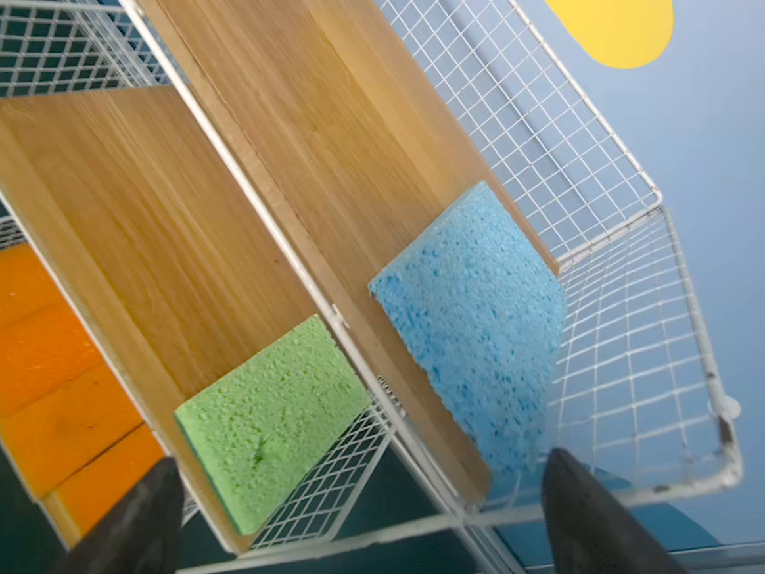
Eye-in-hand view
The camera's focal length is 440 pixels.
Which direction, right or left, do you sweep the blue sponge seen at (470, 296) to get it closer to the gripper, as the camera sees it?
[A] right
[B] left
B
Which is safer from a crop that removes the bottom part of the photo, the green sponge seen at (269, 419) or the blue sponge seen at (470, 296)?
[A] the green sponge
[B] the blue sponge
B
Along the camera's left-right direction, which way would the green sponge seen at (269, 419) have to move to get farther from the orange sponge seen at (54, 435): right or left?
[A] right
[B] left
A
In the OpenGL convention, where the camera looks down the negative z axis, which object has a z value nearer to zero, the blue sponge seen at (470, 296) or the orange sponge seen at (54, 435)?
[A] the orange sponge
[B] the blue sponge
B
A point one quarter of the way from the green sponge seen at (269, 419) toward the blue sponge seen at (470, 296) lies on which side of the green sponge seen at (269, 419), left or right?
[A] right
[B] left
A
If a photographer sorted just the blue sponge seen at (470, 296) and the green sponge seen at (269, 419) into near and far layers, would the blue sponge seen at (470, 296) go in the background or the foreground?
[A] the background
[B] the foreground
B
